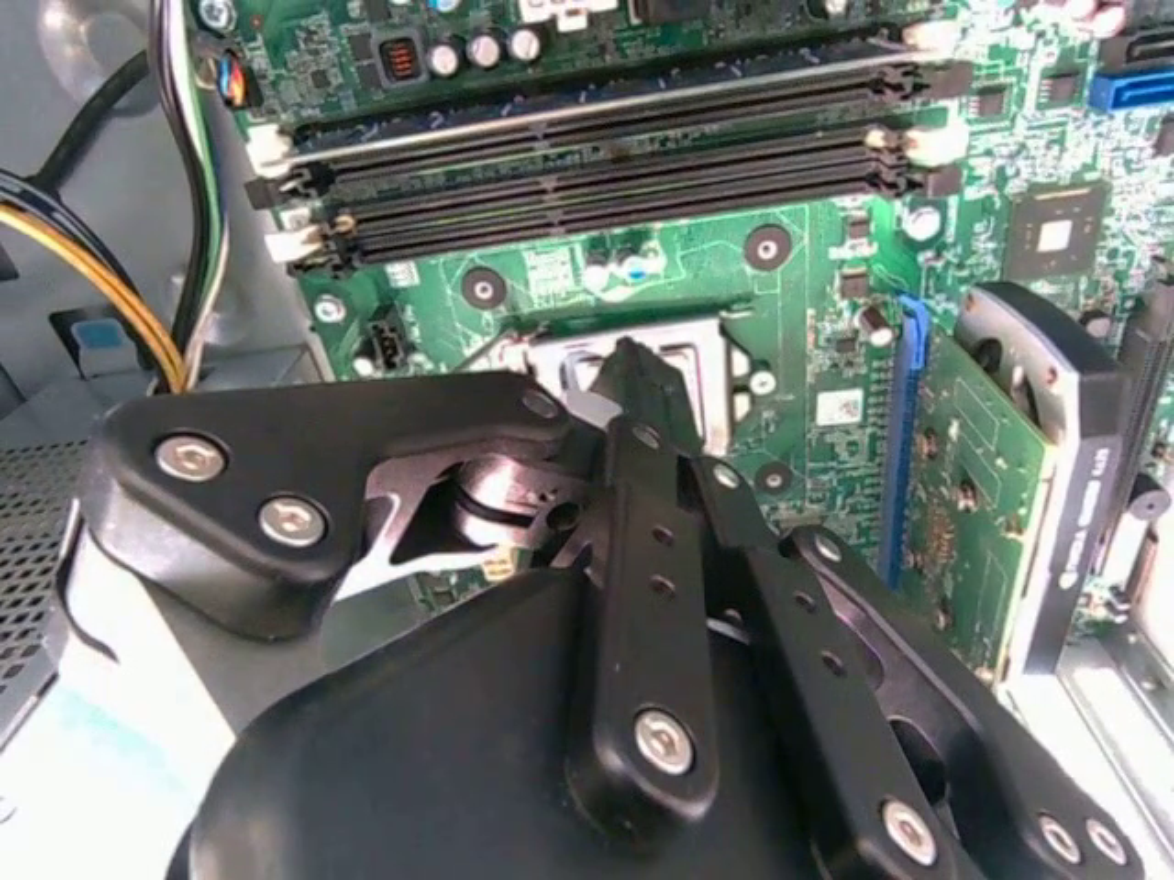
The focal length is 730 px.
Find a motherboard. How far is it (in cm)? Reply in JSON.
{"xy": [776, 193], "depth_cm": 17.4}
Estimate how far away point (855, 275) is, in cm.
18.9
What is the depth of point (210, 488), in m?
0.071
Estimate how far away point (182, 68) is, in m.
0.160
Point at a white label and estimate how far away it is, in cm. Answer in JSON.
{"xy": [837, 407], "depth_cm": 21.3}
